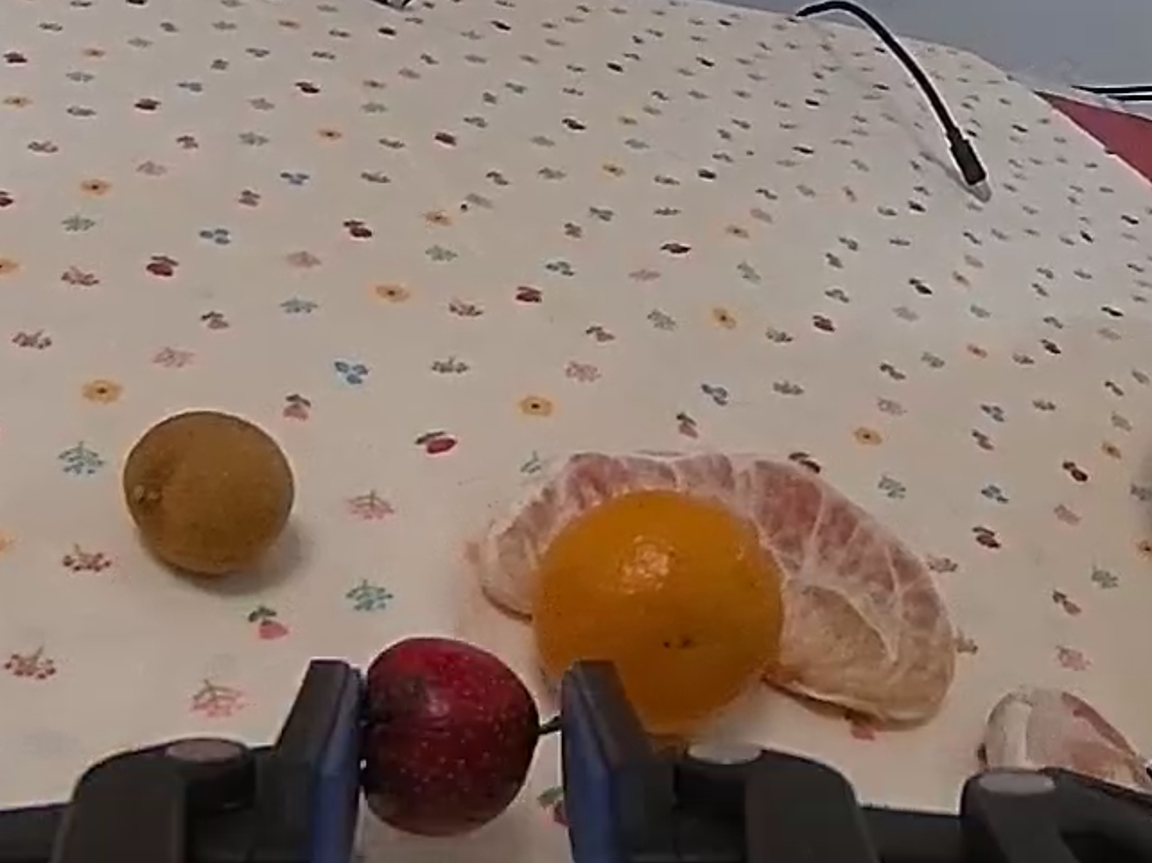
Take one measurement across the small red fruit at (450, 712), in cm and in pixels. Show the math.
Actual size ≈ 2.3 cm
Endpoints: (450, 639), (450, 833)
Size in pixels = 833 - 639 = 194 px
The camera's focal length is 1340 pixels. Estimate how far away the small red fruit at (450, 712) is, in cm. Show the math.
Depth = focal length · actual size / size in pixels = 1340 · 2.3 / 194 = 15.9 cm
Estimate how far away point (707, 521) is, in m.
0.208
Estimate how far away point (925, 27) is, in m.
1.348
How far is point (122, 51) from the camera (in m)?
0.394
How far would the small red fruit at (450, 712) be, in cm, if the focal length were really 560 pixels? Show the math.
Depth = focal length · actual size / size in pixels = 560 · 2.3 / 194 = 6.6 cm
